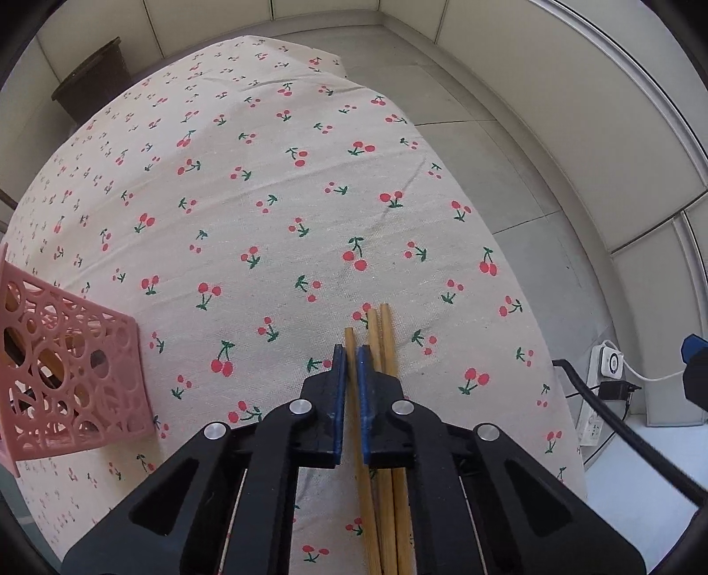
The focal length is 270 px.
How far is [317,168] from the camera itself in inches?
6.18

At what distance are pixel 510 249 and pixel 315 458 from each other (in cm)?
51.3

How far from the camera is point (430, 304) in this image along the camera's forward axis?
0.449 feet

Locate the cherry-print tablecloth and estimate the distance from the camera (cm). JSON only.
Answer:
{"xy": [266, 199], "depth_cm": 14.8}

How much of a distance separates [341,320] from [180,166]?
0.152 metres

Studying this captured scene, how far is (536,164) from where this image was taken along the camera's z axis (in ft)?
1.688

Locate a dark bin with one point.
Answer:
(93, 80)

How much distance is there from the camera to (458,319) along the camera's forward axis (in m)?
0.136

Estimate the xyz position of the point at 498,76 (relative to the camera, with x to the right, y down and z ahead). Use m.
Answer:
(0.348, -0.515, 0.440)

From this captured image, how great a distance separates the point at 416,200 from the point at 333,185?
0.050m

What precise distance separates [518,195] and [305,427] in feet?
2.021

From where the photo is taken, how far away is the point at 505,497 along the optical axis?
4.2 cm

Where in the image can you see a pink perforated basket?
(67,376)

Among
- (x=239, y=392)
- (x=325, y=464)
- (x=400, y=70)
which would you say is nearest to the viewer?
(x=325, y=464)

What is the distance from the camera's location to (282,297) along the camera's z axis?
0.439 feet

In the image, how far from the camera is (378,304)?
0.136m

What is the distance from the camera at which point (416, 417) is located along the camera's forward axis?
0.246ft

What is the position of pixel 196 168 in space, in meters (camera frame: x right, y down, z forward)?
(-0.106, -0.081, 0.148)

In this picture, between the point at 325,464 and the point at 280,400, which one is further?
the point at 280,400

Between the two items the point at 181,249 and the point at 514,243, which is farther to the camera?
the point at 514,243
